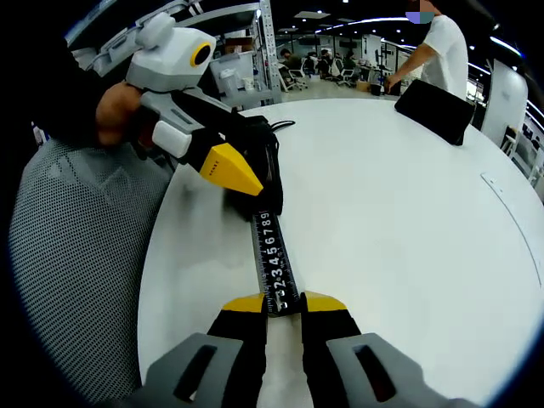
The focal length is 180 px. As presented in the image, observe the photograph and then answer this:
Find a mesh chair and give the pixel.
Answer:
[76, 280]

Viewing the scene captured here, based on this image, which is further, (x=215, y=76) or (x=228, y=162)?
(x=215, y=76)

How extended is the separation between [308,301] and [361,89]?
467.8 centimetres

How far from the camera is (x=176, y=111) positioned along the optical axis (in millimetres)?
118

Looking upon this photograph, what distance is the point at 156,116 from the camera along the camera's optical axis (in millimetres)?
105

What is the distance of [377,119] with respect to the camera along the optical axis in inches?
13.47

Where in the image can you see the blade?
(273, 254)

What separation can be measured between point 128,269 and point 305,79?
16.148 ft

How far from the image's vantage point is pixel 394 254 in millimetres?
134

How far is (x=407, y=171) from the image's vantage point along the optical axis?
0.208 m

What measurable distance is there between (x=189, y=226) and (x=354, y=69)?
520.5 centimetres

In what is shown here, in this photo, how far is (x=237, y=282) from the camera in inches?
5.44

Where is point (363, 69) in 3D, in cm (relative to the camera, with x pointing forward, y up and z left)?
(323.0, 360.5, -220.6)

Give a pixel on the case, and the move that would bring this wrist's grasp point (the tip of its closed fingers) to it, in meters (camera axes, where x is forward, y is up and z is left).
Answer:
(260, 156), offset (0.022, 0.105, 0.019)

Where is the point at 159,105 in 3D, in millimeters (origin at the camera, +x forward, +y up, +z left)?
(106, 84, 97)

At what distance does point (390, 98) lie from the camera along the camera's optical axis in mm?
2963

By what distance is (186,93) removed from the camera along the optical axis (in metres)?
0.142

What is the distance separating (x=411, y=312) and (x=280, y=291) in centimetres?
11.0

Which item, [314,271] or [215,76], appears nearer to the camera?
[314,271]

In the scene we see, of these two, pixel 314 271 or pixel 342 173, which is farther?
pixel 342 173
